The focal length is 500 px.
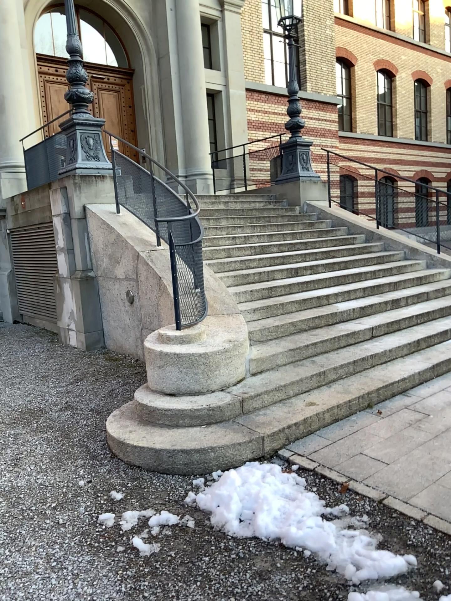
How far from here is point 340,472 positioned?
3.10m

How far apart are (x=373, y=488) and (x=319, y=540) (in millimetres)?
607

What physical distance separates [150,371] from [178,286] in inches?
39.2

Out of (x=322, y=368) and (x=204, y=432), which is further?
(x=322, y=368)

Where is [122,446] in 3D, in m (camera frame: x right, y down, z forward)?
(-0.69, 1.02, 3.34)

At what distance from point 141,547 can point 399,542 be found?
1275 mm

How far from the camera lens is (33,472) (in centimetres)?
328

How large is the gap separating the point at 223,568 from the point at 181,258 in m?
2.58

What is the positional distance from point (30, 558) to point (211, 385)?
5.58 feet

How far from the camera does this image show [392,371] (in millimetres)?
4516

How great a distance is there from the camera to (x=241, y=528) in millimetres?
2562

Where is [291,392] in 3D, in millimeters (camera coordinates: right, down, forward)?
(533, 784, 3967)

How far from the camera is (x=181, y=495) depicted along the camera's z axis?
2918mm

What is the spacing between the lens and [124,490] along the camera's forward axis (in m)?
3.01

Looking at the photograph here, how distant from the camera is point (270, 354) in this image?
4355 millimetres

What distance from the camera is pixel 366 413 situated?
12.9 ft

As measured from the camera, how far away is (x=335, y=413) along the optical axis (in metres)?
3.87

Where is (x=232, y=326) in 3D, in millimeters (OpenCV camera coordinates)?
(69, 276, 4230)

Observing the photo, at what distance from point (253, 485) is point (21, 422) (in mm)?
2163
